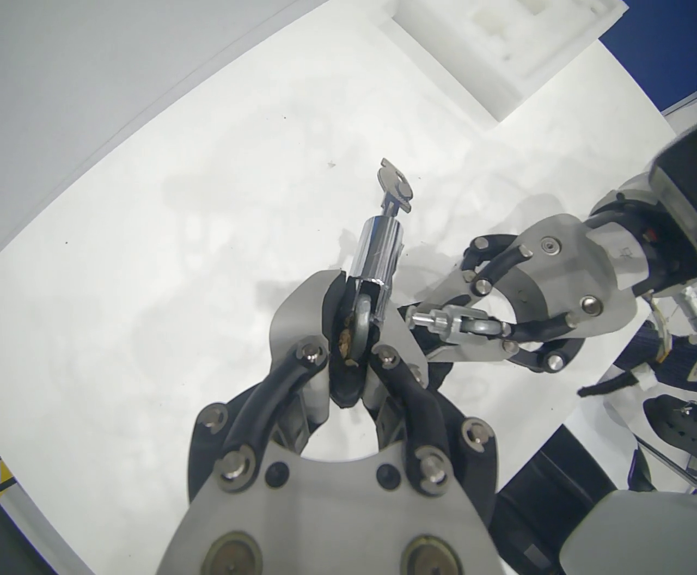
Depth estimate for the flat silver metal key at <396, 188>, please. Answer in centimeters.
13.9 cm
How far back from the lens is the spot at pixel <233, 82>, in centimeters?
31.0 cm
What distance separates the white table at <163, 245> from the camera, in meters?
0.293 m
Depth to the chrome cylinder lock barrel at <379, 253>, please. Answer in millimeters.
107 mm
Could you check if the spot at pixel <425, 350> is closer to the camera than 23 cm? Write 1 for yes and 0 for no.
1
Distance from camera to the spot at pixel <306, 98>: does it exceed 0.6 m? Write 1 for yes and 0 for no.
0
